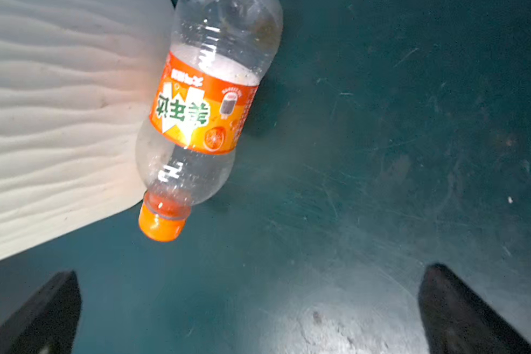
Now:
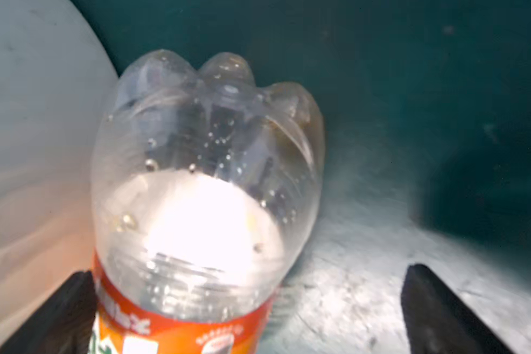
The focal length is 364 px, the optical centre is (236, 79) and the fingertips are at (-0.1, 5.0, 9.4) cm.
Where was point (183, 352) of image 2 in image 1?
[215, 96]
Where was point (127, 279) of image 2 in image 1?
[191, 54]
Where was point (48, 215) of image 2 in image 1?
[137, 55]
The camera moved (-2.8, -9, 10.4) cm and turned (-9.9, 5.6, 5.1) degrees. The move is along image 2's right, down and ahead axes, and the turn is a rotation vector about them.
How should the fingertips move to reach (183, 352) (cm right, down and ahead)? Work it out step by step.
In image 1: (215, 96)
Lens distortion: small
Without the rotation = (215, 96) rotated by (9.9, -5.6, -5.1) degrees = (177, 36)
Shift in y = 36 - 352 = -316 px
Pixels from centre = 36 - 79 = -43 px
Depth = (focal length * move down - pixels from centre * move ahead) / shift = (364 * (-9) - (-43) * 10.4) / (-316) = (-3276 - (-447.2)) / (-316) = -2828.8 / (-316) = 9.0 cm
Right of the camera ~ -1.3 cm
Down from the camera ~ 6.3 cm
Offset = (right, down, depth) - fingertips = (-1.3, 6.3, 9.0) - (-0.1, 5.0, 9.4) = (-1.2, 1.3, -0.4) cm
Between the fingers? yes
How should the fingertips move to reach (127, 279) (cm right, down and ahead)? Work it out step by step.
In image 1: (191, 54)
Lens distortion: small
Without the rotation = (191, 54) rotated by (9.9, -5.6, -5.1) degrees = (148, -6)
Shift in y = -6 - 279 = -285 px
Pixels from centre = -6 - 79 = -85 px
Depth = (focal length * move down - pixels from centre * move ahead) / shift = (364 * (-9) - (-85) * 10.4) / (-285) = (-3276 - (-884)) / (-285) = -2392 / (-285) = 8.4 cm
Right of the camera ~ -2.5 cm
Down from the camera ~ 4.3 cm
Offset = (right, down, depth) - fingertips = (-2.5, 4.3, 8.4) - (-0.1, 5.0, 9.4) = (-2.4, -0.7, -1.0) cm
Between the fingers? maybe
